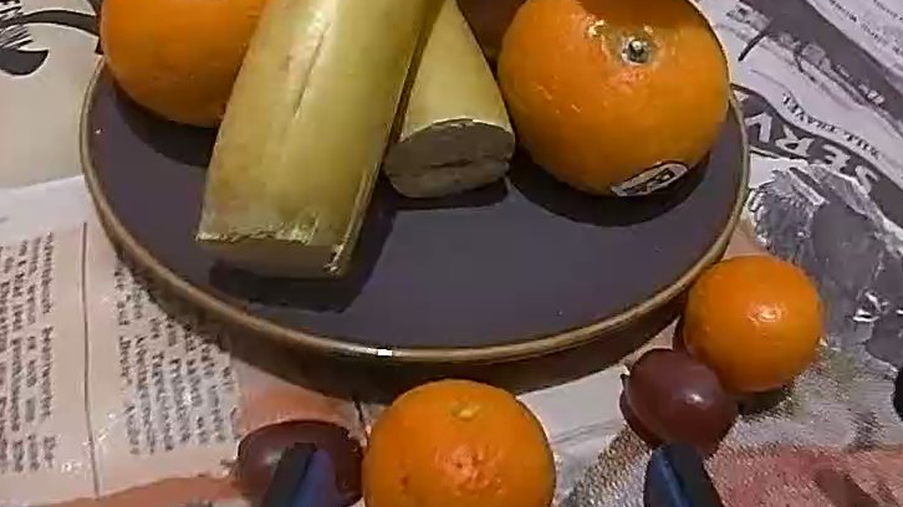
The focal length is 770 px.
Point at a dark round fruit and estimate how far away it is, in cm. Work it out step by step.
Location: (676, 400)
Opposite edges: (628, 372), (725, 434)
Size in pixels = √((725 − 628)² + (434 − 372)²) = 115 px
True size ≈ 2.6 cm
Depth = focal length × true size / size in pixels = 770 × 2.6 / 115 = 17.4 cm
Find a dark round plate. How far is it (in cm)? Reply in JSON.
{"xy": [524, 266], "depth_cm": 19.2}
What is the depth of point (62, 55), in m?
0.220
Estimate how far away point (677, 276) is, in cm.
18.1
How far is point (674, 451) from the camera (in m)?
0.112
